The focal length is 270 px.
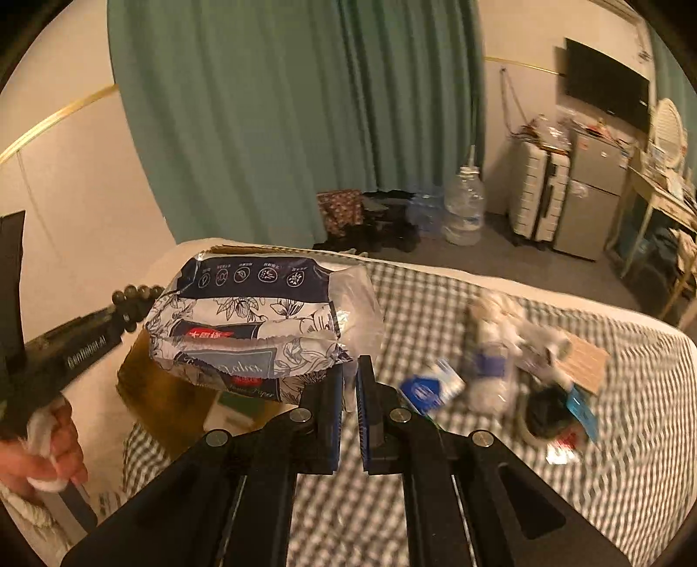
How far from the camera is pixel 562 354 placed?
0.26 m

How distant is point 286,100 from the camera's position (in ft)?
3.19

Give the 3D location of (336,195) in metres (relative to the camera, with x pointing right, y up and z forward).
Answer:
(-0.077, 0.618, 1.629)

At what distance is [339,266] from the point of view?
0.425ft

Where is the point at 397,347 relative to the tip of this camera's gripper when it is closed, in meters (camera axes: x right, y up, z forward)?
(0.071, -0.043, 0.250)

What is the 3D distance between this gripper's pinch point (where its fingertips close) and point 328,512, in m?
0.24

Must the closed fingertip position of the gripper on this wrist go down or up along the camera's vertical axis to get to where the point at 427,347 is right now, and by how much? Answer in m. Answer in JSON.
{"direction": "down", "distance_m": 0.043}

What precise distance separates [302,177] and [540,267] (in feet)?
4.64

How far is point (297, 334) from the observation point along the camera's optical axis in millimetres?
105

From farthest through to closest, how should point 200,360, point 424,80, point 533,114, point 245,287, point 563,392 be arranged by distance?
point 424,80 > point 533,114 > point 563,392 > point 245,287 > point 200,360

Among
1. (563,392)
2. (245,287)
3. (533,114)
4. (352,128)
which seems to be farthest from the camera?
(352,128)

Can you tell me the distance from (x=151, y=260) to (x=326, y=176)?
1247 mm

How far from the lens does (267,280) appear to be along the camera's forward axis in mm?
123

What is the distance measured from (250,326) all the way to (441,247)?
152.5 centimetres

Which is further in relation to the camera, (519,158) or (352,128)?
(352,128)

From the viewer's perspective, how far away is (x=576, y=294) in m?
1.09

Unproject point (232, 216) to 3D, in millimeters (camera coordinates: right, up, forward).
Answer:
(-448, 292, 943)

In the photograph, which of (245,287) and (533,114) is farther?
(533,114)

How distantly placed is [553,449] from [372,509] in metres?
0.24

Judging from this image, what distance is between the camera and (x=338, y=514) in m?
0.23

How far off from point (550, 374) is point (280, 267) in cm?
34.7

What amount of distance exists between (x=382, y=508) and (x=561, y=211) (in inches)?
65.72

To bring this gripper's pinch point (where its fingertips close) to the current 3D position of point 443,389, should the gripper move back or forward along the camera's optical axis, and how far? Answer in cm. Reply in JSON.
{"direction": "forward", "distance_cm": 17.6}

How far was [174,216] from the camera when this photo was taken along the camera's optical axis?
0.73 meters

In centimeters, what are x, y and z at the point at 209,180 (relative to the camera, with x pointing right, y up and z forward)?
(-49.0, 39.6, 79.8)

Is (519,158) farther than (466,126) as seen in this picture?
No

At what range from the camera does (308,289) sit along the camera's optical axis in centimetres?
11.9
